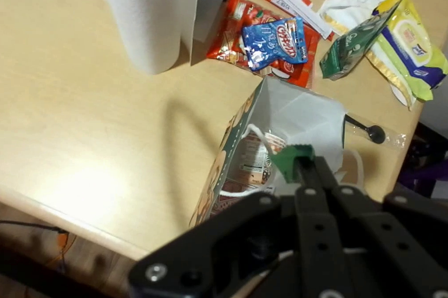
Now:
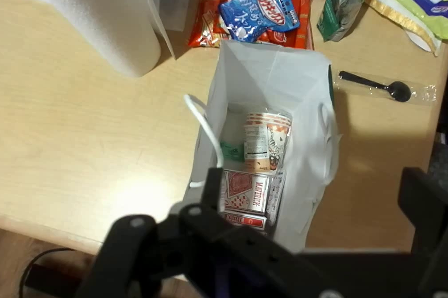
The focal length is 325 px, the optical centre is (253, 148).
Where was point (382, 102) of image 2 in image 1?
[360, 140]
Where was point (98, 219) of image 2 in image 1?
[91, 203]
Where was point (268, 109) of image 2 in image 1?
[270, 130]
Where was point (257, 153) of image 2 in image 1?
[253, 166]
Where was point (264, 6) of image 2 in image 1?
[281, 38]
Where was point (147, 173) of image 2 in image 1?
[146, 166]
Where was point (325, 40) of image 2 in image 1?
[324, 77]
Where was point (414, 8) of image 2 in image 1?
[401, 67]
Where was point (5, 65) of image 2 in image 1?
[22, 35]
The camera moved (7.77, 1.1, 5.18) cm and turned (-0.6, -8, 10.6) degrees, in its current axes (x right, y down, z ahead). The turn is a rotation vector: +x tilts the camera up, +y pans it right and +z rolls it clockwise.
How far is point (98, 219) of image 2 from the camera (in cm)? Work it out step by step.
Match in image 1: (91, 203)
Lens distortion: small
Corrected for the turn = (91, 203) rotated by (0.6, 8, -10.6) degrees = (156, 220)
Shift in x = 156 - 98 = 58 px
Pixels from centre = 156 - 253 = -97 px
Depth = (focal length × move right - pixels from centre × move ahead) / shift = (325 × 7.77 - (-97) × 5.18) / 58 = (2525.25 - (-502.46)) / 58 = 3027.71 / 58 = 52.2 cm
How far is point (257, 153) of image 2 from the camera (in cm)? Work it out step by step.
Match in image 1: (253, 166)
Lens distortion: small
Corrected for the turn = (253, 166) rotated by (0.6, 8, -10.6) degrees = (301, 158)
Shift in x = 301 - 257 = 44 px
Pixels from centre = 301 - 253 = 48 px
Depth = (focal length × move right - pixels from centre × move ahead) / shift = (325 × 7.77 - 48 × 5.18) / 44 = (2525.25 - 248.64) / 44 = 2276.61 / 44 = 51.7 cm
